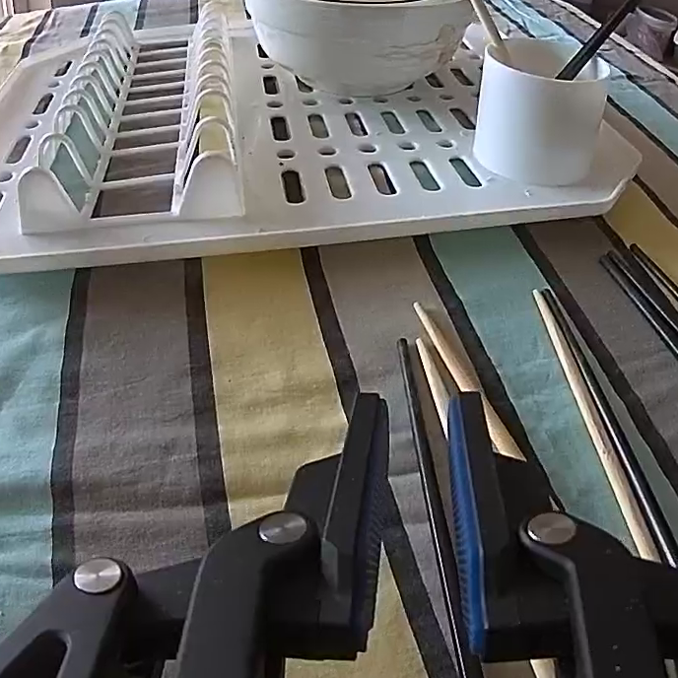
Judging by the image, how wide do you think the cup at (537, 127) is?
Options: 6.5 cm | 2.2 cm | 3.2 cm | 4.5 cm
6.5 cm
Is it the striped cloth or the cup at (537, 127) that's farther from the camera?
Options: the striped cloth | the cup
the cup
Estimate the real-world distance between the cup at (537, 127) and the striped cloth at (121, 434).
Options: 56.3 cm | 36.2 cm | 15.0 cm | 23.3 cm
23.3 cm
